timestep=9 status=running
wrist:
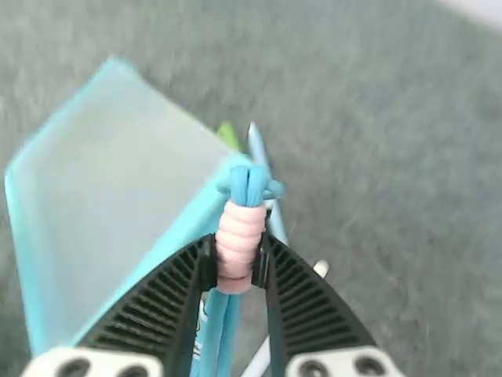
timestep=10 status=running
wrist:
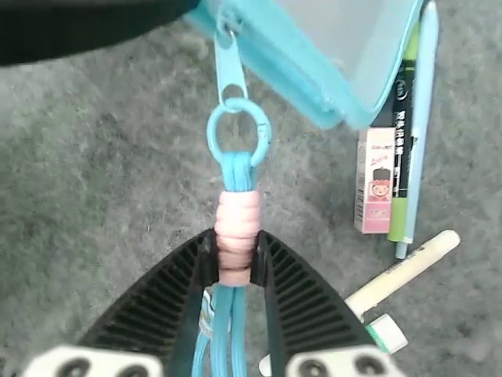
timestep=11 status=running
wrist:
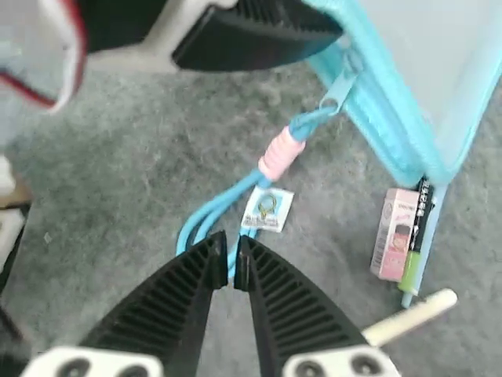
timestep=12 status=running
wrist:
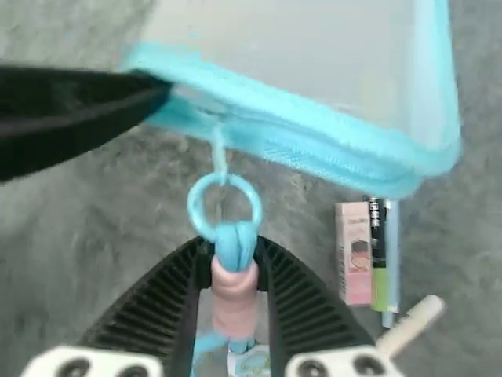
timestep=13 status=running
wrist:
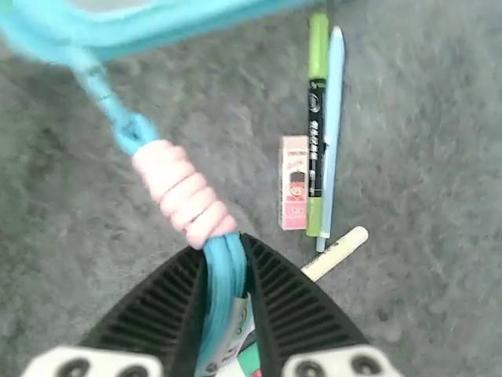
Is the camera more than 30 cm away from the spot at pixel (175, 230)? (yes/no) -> no
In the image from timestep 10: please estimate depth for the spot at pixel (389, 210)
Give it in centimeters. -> 19.6
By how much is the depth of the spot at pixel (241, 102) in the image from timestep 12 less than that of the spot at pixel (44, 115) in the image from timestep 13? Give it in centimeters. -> 9.5
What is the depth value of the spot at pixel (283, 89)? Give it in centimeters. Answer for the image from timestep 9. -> 33.1
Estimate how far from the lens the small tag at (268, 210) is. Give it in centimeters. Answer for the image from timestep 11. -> 23.4
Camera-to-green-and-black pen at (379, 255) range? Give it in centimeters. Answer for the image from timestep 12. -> 20.3
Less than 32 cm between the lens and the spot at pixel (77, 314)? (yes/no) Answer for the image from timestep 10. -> yes
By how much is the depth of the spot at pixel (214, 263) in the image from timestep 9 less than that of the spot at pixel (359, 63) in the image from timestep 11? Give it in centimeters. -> 2.3
